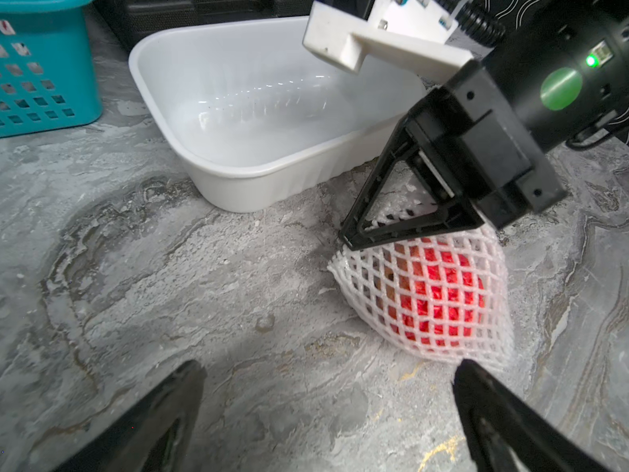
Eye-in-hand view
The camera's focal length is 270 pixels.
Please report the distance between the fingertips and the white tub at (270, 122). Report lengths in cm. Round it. 25 cm away.
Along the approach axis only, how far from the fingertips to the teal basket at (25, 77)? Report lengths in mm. About 142 mm, forward only.
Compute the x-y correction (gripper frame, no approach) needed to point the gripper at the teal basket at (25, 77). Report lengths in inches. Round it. Move 8 in to the left and 4 in up.
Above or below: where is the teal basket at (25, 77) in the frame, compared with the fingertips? In the frame, the teal basket at (25, 77) is above the fingertips.
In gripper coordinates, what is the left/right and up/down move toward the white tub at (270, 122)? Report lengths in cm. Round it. In the gripper frame, pointing the fingers straight at the white tub at (270, 122) calls for a shift of 7 cm to the left and 5 cm up.
